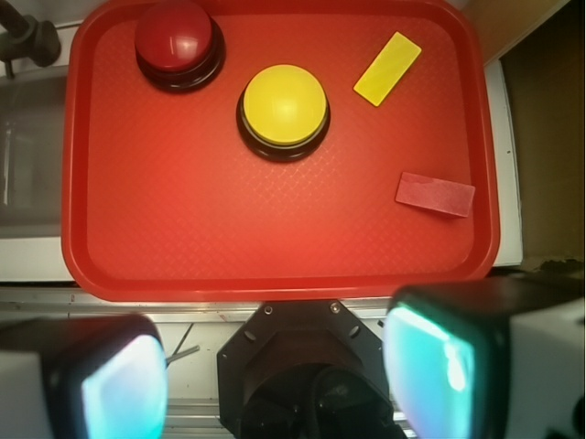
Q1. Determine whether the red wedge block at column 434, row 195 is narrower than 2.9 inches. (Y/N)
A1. Y.

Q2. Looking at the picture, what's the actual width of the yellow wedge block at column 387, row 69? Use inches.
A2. 1.2 inches.

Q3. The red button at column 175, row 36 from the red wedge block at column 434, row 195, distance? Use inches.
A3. 11.1 inches.

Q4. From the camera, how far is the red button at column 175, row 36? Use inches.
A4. 10.5 inches.

